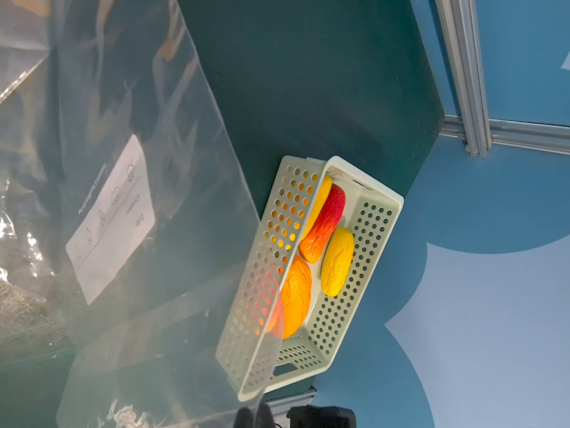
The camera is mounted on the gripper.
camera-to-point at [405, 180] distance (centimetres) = 69
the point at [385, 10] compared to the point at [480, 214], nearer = point at [385, 10]
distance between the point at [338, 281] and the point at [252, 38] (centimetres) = 38
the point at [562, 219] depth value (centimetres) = 59
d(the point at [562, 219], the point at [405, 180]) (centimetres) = 27
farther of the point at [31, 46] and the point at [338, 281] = point at [338, 281]
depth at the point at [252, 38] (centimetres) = 32
